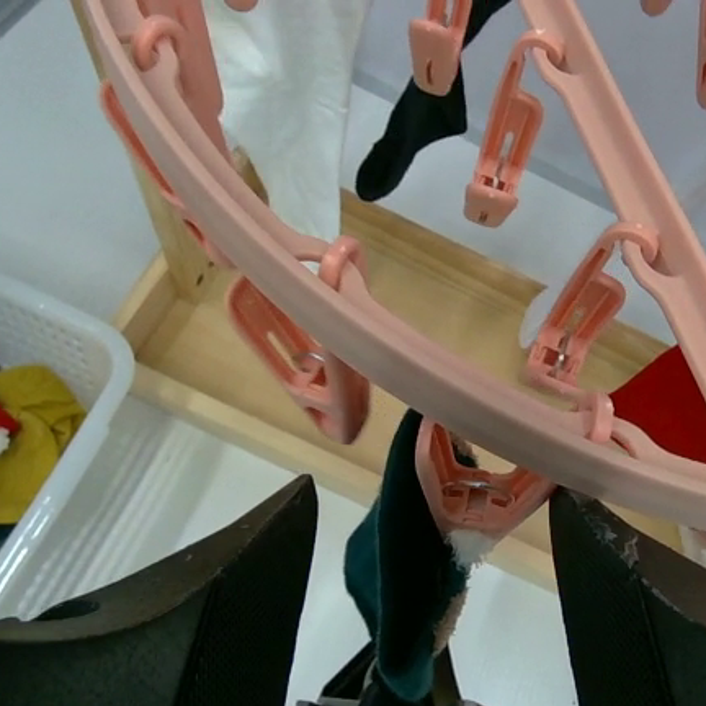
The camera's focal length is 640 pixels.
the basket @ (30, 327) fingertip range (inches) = 16.3
